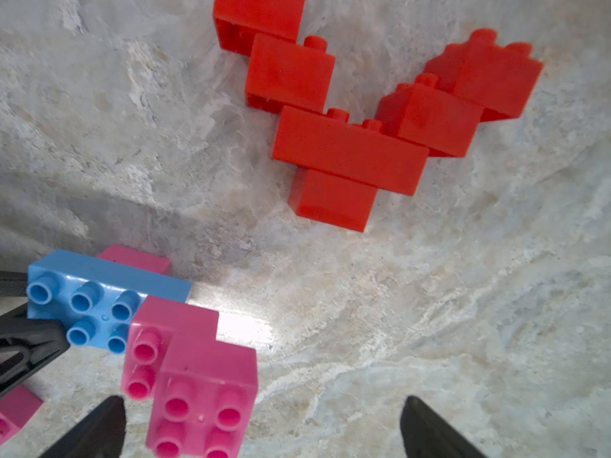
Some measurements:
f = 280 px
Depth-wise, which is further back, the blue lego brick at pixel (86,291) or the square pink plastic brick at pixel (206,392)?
The blue lego brick
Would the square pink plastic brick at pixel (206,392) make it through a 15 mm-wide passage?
No
